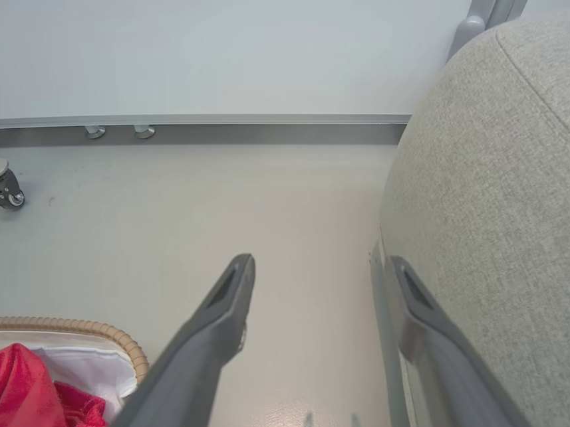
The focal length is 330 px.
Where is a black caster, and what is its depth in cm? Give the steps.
Location: (4, 194)
Edges: (1, 206), (3, 173)
Size in the image = sqrt((3 - 1)^2 + (206 - 173)^2) = 33 px
Actual size: about 5.5 cm
Distance = focal length * actual size / size in the image = 330 * 5.5 / 33 = 55.0 cm
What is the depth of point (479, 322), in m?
0.17
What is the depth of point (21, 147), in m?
0.65
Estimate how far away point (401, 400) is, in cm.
37.9
